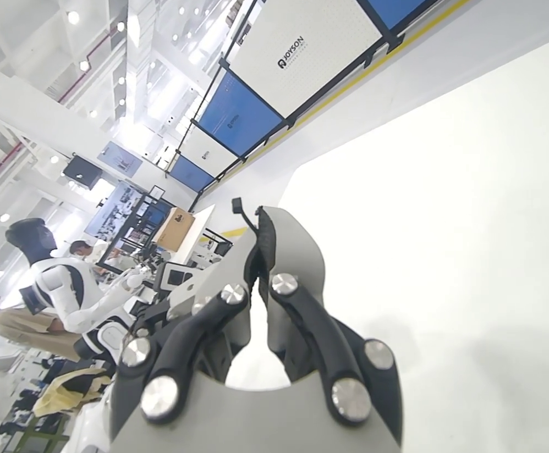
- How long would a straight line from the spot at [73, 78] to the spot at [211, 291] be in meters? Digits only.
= 5.55
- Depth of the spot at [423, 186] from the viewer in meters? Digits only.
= 0.32
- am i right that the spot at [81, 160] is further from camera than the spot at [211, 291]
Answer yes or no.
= Yes.
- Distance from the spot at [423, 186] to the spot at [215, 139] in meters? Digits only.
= 3.87
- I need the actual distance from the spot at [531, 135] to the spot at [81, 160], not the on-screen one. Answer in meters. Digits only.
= 4.60
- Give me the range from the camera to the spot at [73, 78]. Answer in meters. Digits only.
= 3.95
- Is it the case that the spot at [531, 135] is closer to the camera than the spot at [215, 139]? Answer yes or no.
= Yes.
